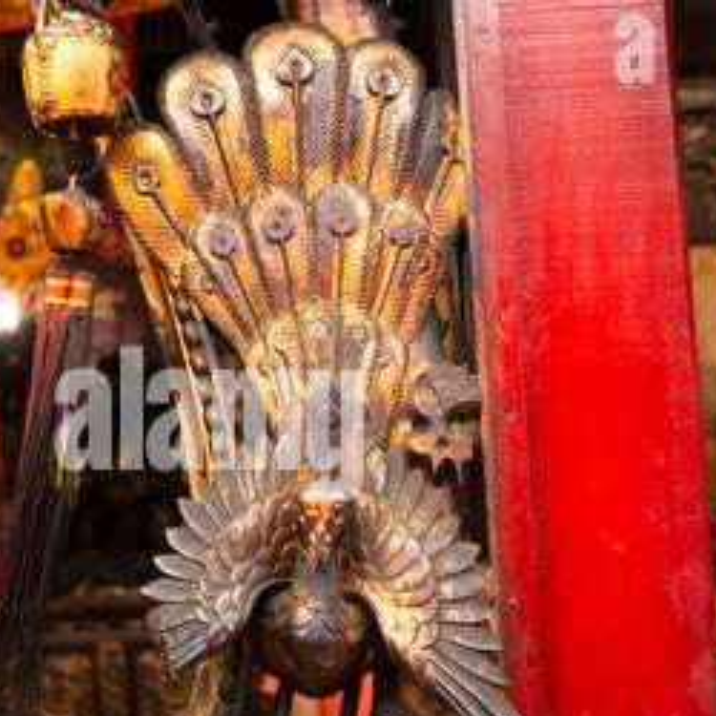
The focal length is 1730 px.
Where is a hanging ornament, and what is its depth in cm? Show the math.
Pixel: (44, 453)
Edge pixels: (10, 705), (73, 179)
Size in the image = √((73 − 10)² + (705 − 179)²) = 530 px
True size ≈ 41.1 cm
Depth = focal length × true size / size in the image = 1730 × 41.1 / 530 = 134.2 cm
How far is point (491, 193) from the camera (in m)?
1.336
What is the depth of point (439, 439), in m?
1.330
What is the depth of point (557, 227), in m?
1.337
